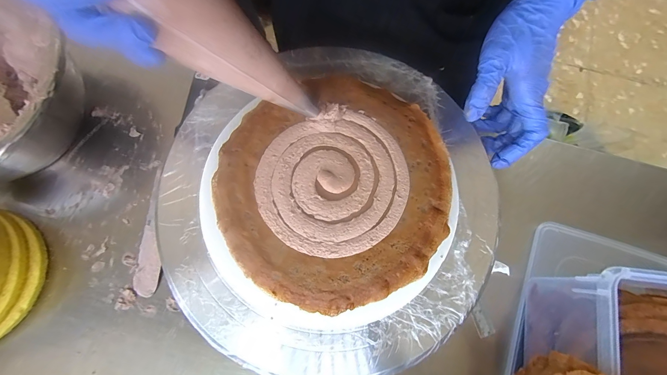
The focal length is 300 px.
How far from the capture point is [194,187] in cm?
26.1

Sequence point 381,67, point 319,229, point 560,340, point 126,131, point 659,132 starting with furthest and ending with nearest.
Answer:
point 659,132 > point 126,131 > point 560,340 > point 381,67 > point 319,229

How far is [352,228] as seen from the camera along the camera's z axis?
0.219m

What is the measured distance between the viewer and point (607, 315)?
0.244 m

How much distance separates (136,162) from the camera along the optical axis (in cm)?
40.5

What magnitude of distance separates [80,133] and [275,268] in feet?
1.244

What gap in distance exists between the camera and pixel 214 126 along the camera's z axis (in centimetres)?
27.5

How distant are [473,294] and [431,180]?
10.0 centimetres

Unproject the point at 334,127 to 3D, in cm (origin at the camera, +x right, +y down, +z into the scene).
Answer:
(0.1, -4.7, 23.8)

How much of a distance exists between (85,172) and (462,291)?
1.548ft

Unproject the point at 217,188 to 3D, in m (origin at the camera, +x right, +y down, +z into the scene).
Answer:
(-0.088, 0.001, 0.230)

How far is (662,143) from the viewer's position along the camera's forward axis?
125.0 cm

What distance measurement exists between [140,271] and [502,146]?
1.386 feet

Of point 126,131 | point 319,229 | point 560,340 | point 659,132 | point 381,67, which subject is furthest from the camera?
point 659,132

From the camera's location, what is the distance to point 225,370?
1.131 feet

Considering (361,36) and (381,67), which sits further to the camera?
(361,36)

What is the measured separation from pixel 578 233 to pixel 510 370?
7.27 inches

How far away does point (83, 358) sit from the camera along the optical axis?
13.51 inches

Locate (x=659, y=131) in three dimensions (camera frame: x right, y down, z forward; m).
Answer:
(1.348, -0.232, 1.250)

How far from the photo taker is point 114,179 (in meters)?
0.398

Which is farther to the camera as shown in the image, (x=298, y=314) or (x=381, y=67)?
(x=381, y=67)

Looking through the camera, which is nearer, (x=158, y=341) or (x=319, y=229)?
(x=319, y=229)

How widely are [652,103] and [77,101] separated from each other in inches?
76.32
